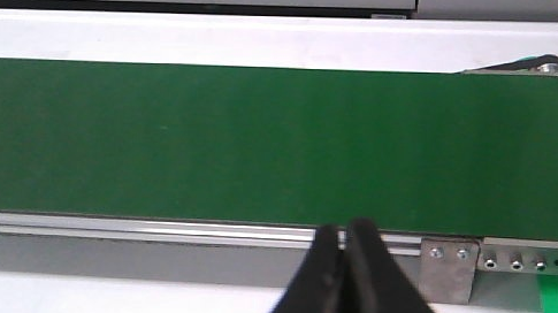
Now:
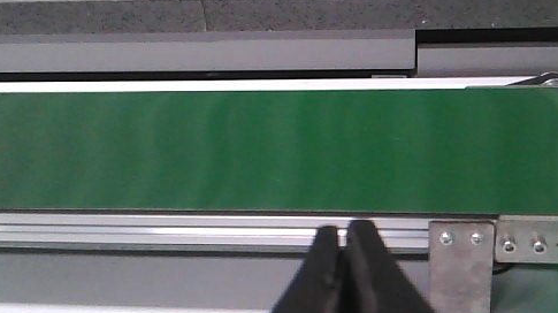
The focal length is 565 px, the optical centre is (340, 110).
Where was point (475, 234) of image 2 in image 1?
[462, 250]
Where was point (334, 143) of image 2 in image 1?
[336, 140]
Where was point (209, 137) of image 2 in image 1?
[219, 128]
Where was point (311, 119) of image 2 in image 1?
[314, 107]
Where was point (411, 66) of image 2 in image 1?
[411, 7]
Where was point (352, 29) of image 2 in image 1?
out of view
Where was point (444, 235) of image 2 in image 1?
[434, 250]
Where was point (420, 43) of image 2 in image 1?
out of view
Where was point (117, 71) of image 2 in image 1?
[114, 2]
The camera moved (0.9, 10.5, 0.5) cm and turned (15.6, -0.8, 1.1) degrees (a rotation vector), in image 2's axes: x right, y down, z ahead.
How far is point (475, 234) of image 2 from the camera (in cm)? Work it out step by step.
In image 1: (462, 250)
Lens distortion: small
Without the rotation = (462, 250) rotated by (-15.6, 0.8, -1.1) degrees = (489, 428)
Disparity in y = 428 − 234 = 194 px
Pixels from centre = 428 − 110 = 318 px
Depth = (focal length × move down − pixels from centre × move ahead) ÷ disparity = (565 × 10.5 − 318 × 0.5) ÷ 194 = (5932.5 − 159) ÷ 194 = 5773.5 ÷ 194 = 29.8 cm
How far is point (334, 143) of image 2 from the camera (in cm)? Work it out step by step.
In image 1: (336, 140)
Lens distortion: small
Without the rotation = (336, 140) rotated by (-15.6, 0.8, -1.1) degrees = (346, 301)
Disparity in y = 301 − 143 = 158 px
Pixels from centre = 301 − 110 = 191 px
Depth = (focal length × move down − pixels from centre × move ahead) ÷ disparity = (565 × 10.5 − 191 × 0.5) ÷ 158 = (5932.5 − 95.5) ÷ 158 = 5837 ÷ 158 = 36.9 cm
